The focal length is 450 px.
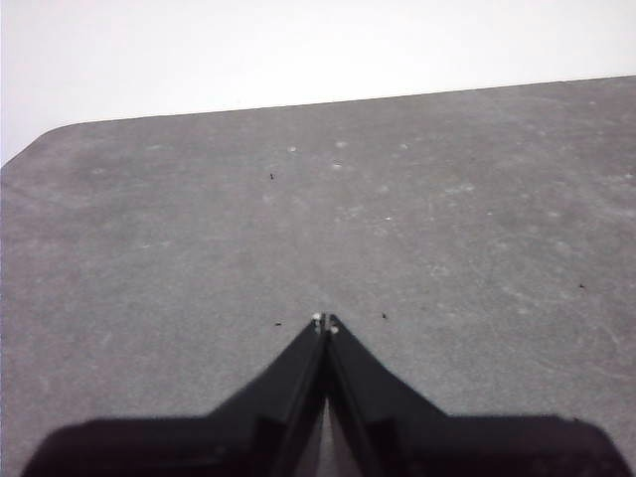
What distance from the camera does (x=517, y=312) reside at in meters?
0.309

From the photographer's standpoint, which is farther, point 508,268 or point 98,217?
point 98,217

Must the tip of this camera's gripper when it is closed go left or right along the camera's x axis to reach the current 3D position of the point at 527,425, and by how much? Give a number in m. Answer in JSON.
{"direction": "right", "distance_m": 0.025}

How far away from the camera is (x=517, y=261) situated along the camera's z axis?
357 mm

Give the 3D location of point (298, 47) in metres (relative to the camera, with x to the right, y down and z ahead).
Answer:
(-0.041, -0.299, 0.703)

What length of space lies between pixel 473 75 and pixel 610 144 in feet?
0.937

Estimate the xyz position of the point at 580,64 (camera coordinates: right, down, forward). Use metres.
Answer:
(0.437, -0.300, 0.774)

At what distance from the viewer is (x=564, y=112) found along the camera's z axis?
64.9cm

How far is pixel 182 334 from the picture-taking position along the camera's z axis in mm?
307

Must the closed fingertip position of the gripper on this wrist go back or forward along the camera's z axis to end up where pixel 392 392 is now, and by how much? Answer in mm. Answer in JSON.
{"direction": "back", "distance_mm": 46}

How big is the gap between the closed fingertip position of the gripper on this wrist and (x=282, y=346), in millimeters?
169

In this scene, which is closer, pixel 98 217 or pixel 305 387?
pixel 305 387

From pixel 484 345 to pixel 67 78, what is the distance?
0.705 metres

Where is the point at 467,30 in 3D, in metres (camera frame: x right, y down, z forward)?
(0.227, -0.333, 0.722)

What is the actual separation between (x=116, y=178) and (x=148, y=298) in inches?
9.91

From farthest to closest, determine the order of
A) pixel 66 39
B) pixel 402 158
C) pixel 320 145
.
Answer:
1. pixel 66 39
2. pixel 320 145
3. pixel 402 158

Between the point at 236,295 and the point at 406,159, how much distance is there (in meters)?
0.295

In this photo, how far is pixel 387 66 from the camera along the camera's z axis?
0.736m

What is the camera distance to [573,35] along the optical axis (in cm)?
74.6

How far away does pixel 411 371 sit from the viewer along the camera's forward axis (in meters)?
0.272

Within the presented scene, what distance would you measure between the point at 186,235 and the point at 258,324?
5.78 inches

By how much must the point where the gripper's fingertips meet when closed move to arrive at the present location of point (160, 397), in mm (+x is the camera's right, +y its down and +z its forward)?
(-96, 66, 133)

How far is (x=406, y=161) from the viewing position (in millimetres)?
536

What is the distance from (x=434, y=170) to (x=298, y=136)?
20.6 centimetres

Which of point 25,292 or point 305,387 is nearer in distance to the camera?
point 305,387

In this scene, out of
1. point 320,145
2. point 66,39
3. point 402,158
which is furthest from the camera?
point 66,39

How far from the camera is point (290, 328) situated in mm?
307
